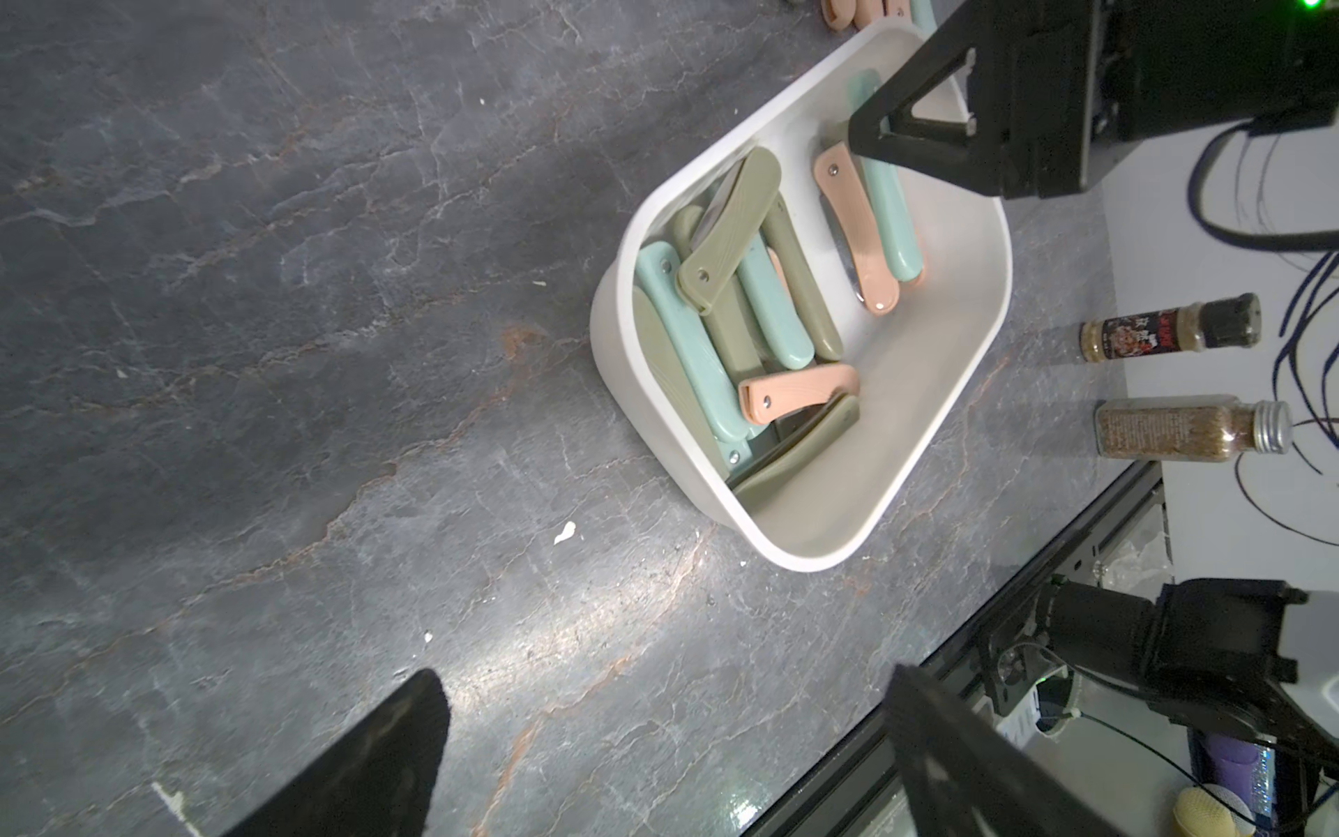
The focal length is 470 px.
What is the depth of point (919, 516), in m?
0.336
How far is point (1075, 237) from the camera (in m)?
0.459
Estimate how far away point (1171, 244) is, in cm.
48.1
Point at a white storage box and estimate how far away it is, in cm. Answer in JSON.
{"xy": [918, 350], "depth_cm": 28.7}
